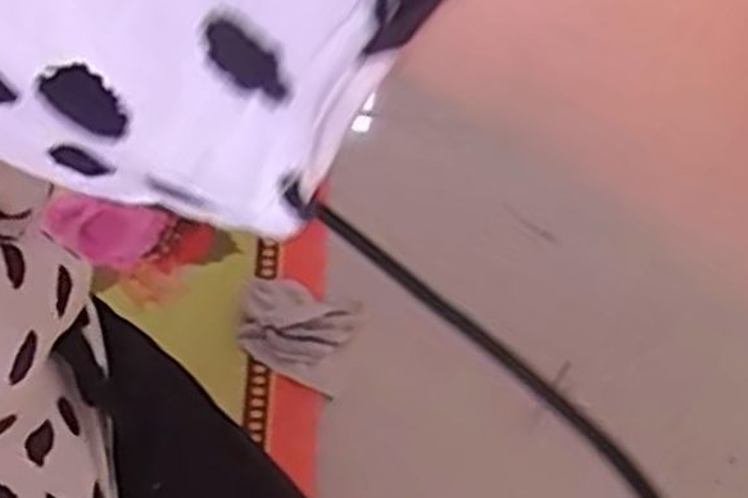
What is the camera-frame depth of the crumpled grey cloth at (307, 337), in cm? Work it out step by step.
Edge pixels: (239, 310), (350, 347)
Physical size parallel to the image plane ≈ 10.0 cm
Size in the image = √((350 - 239)² + (347 - 310)²) = 117 px
Focal length ≈ 1000 px
Depth = focal length × physical size / size in the image = 1000 × 10.0 / 117 = 85.5 cm
